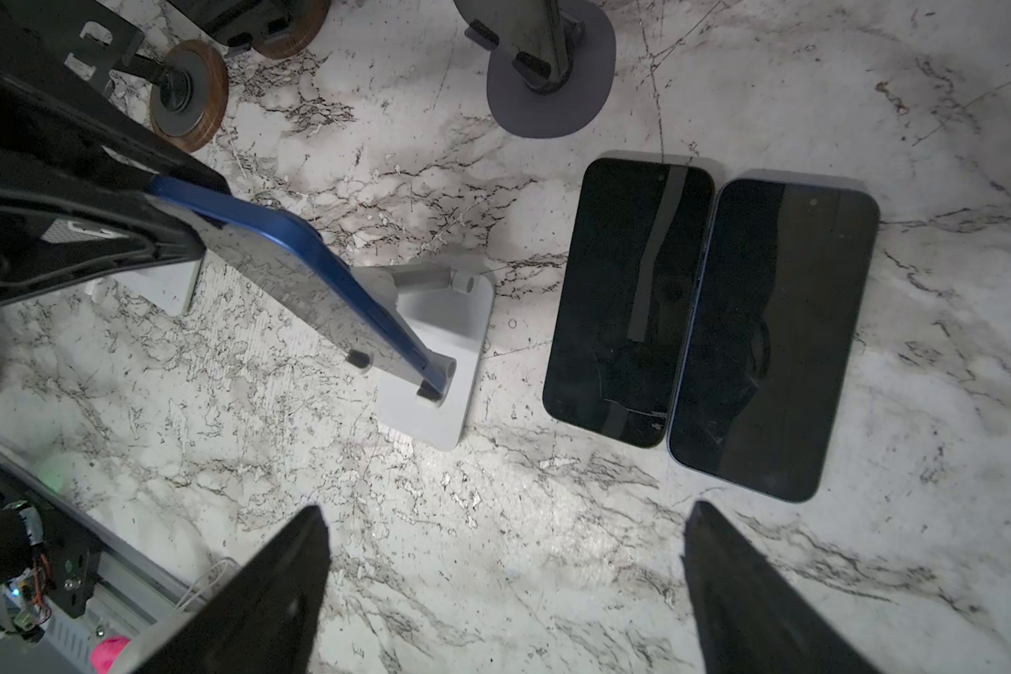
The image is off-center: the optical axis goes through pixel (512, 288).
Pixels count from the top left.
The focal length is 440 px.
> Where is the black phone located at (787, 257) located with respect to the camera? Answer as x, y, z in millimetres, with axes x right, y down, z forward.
(144, -11, 220)
